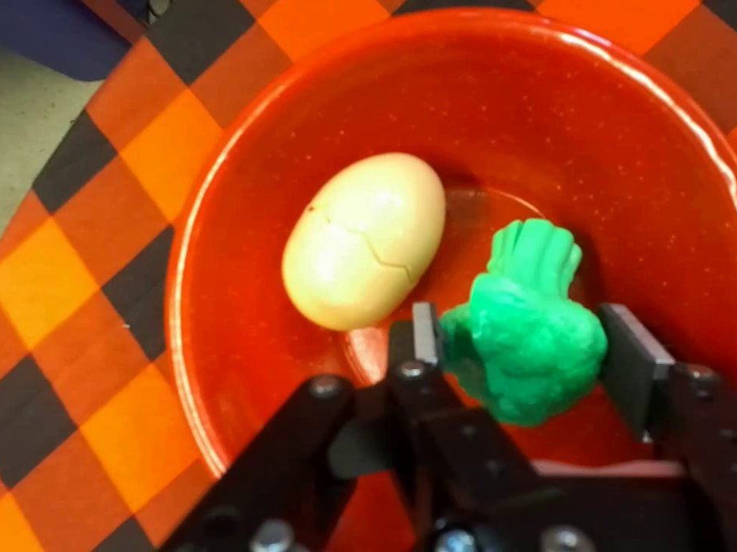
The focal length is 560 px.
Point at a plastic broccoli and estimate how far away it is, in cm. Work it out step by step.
Pixel: (533, 345)
Edges: (471, 286), (599, 368)
Size in pixels = √((599 − 471)² + (368 − 286)²) = 152 px
Real size ≈ 4.0 cm
Depth = focal length × real size ÷ size in pixels = 560 × 4.0 ÷ 152 = 14.7 cm
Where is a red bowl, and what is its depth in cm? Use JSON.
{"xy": [489, 69], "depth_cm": 15.8}
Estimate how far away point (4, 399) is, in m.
0.235
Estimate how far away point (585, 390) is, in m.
0.153
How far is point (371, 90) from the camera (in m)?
0.166
